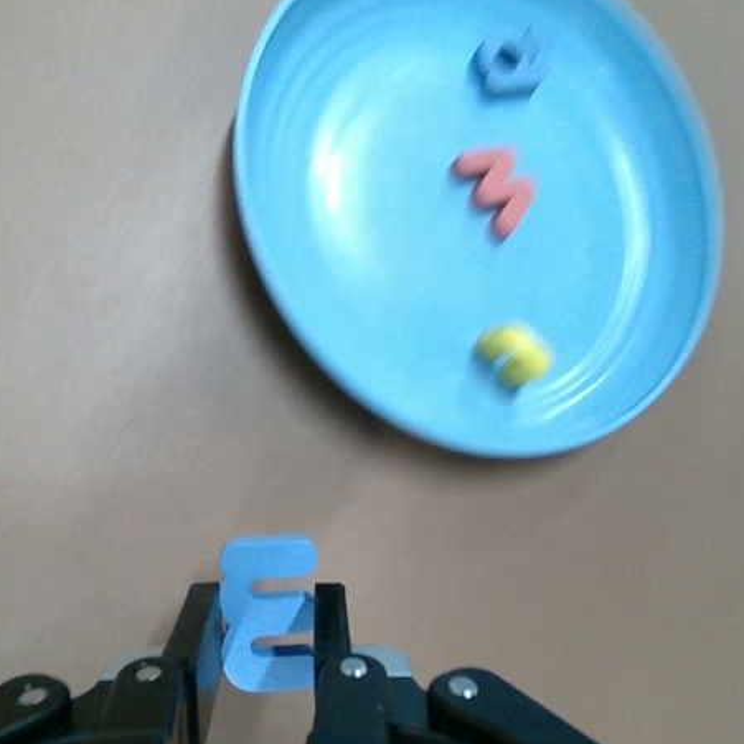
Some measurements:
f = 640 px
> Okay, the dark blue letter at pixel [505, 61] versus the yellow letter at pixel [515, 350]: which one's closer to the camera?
the yellow letter
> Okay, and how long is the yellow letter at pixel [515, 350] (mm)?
24 mm
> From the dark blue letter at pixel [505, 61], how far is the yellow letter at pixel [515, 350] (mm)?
125 mm
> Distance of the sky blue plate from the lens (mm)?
239 mm
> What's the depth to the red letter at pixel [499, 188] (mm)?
248 mm
